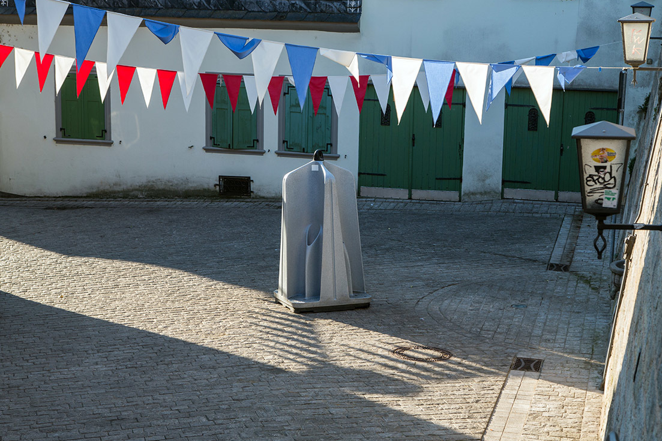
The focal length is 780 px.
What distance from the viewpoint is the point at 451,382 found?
270 inches

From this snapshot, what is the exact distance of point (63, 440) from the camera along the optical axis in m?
5.68

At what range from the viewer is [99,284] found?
10.3 meters

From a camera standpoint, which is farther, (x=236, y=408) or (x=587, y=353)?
(x=587, y=353)

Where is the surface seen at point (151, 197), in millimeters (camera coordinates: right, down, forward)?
(-3918, -498, 17113)

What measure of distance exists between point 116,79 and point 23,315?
28.1ft

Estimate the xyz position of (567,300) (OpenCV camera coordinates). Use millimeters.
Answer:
(2841, 966, 9410)

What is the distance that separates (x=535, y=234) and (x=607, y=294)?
366 centimetres

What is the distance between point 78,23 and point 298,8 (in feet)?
29.6

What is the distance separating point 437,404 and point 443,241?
6546 millimetres

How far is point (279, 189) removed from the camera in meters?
16.6

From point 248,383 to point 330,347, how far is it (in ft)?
4.01

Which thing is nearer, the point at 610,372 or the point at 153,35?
the point at 610,372

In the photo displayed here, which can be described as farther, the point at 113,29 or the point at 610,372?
the point at 113,29

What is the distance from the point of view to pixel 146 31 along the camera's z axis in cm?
1644

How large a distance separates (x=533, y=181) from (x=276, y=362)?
994 cm

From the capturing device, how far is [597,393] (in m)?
6.57

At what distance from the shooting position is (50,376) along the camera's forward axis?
6981 millimetres

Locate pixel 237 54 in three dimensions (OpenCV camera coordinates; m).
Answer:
(-0.98, -1.73, 8.19)

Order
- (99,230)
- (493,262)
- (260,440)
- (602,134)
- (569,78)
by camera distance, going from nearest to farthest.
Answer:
(602,134)
(260,440)
(569,78)
(493,262)
(99,230)

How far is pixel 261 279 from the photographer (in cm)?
1047

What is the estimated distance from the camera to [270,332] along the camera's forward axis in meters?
8.26

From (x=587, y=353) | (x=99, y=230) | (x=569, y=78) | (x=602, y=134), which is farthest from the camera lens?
(x=99, y=230)
